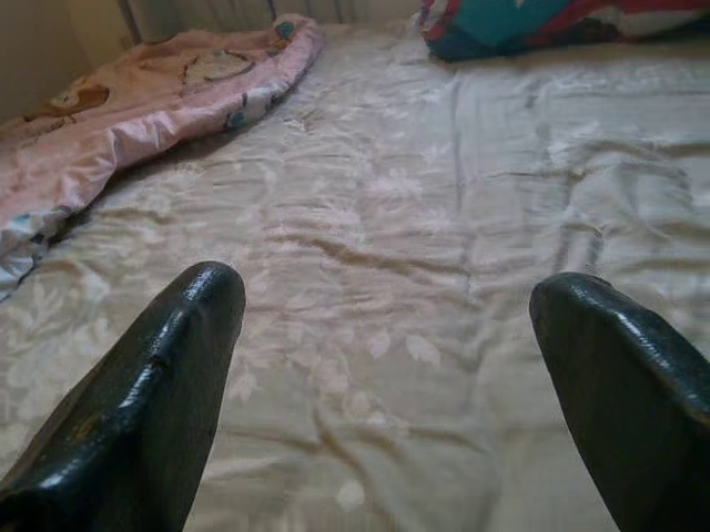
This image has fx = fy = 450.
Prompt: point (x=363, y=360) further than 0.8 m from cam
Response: no

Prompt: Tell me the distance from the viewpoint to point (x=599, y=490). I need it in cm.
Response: It's roughly 7.9 cm from the lens.

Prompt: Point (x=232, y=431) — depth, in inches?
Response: Roughly 14.5 in.

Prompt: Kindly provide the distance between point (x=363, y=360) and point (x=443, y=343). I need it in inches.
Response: The distance is about 3.0 in.

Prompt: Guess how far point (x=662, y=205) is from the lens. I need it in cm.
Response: It's about 52.8 cm away.

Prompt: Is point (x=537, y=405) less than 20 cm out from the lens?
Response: no

